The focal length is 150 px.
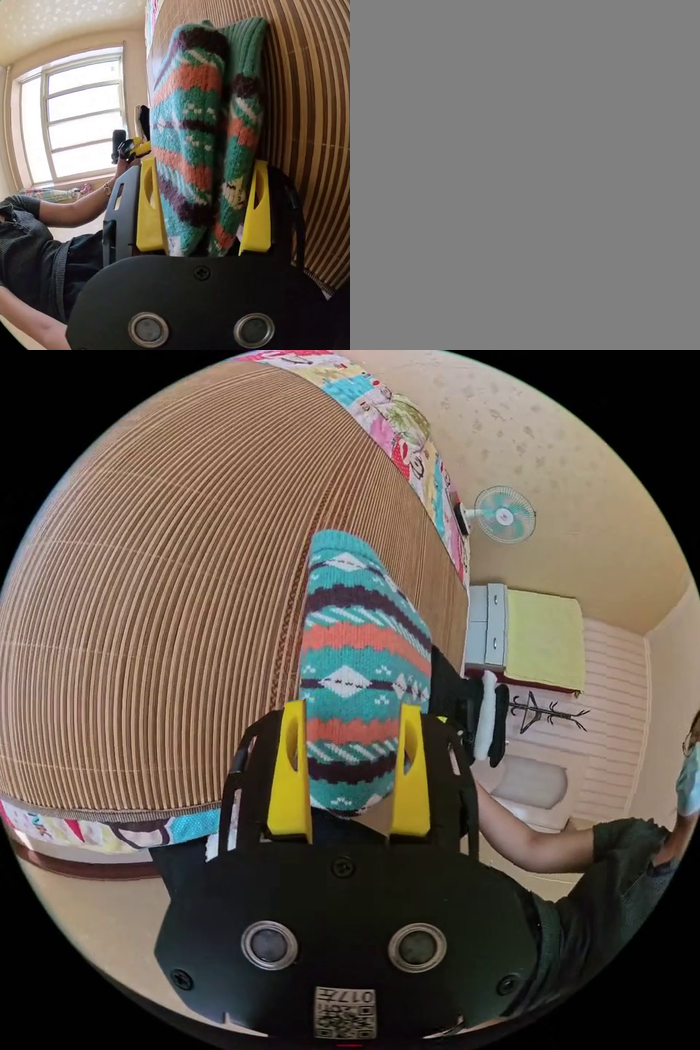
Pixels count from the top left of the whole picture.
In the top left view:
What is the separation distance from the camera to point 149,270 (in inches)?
1.96

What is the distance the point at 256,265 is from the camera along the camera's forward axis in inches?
1.74

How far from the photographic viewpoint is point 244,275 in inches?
1.68

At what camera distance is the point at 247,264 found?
1.80 inches

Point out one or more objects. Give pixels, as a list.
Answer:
- sweater (202, 135)

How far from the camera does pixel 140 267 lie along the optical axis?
51mm

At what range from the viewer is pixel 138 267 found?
51mm

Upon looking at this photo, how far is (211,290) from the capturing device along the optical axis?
0.136 ft

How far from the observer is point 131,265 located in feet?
0.171
